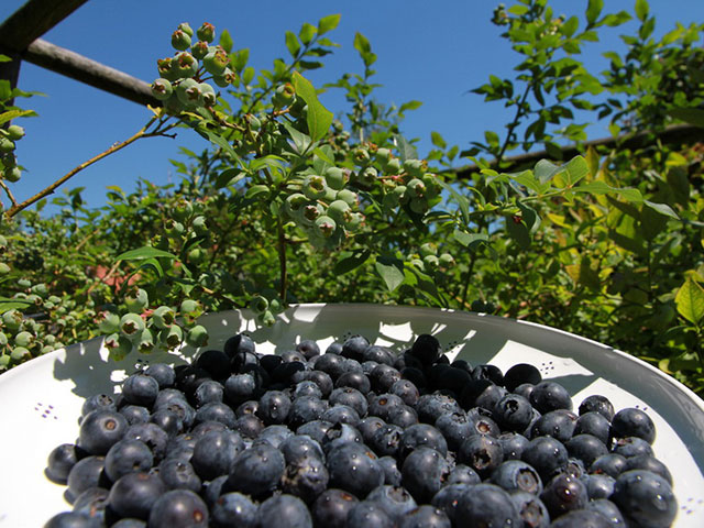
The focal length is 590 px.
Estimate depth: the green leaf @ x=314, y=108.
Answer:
Roughly 11.0 in.
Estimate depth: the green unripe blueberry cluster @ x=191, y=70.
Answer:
Roughly 11.3 in.
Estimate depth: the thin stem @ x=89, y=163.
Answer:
Roughly 11.6 in.
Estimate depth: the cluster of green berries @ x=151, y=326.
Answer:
Roughly 11.0 in.
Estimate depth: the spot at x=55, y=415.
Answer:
Roughly 10.4 in.
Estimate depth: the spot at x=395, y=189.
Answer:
Roughly 12.1 in.
